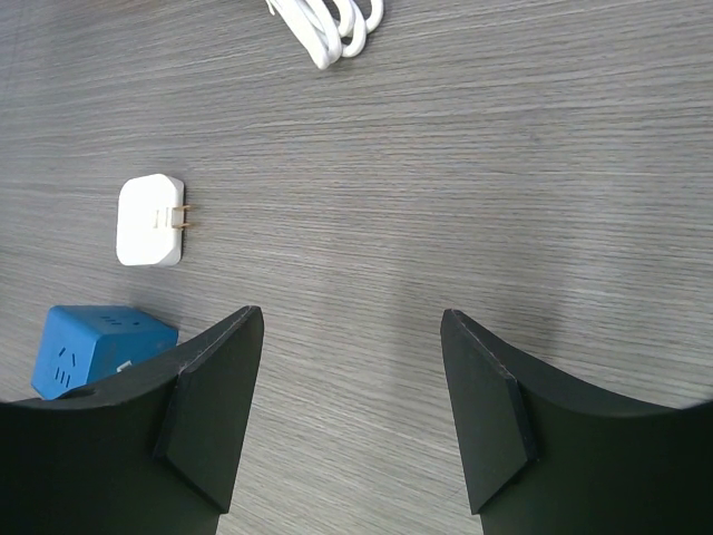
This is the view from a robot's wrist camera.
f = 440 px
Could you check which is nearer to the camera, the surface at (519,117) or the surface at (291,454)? The surface at (519,117).
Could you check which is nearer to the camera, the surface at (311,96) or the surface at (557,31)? The surface at (557,31).
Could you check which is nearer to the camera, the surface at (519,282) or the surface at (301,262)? The surface at (519,282).
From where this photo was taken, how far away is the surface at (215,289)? 295 millimeters.
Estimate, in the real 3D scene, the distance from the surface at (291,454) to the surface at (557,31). 264 millimeters.
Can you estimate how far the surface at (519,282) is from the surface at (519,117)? 80 millimeters.
